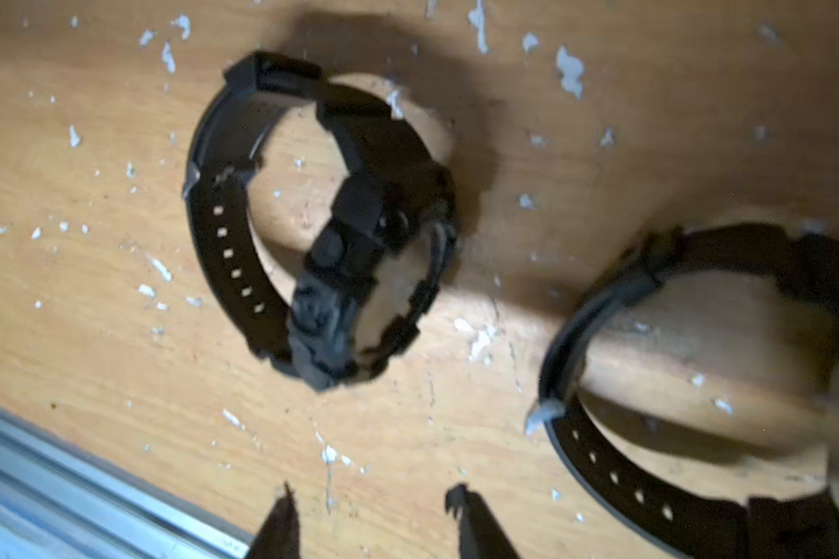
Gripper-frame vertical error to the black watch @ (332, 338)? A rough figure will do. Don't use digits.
up three centimetres
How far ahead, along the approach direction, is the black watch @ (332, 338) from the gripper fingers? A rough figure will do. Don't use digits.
two centimetres
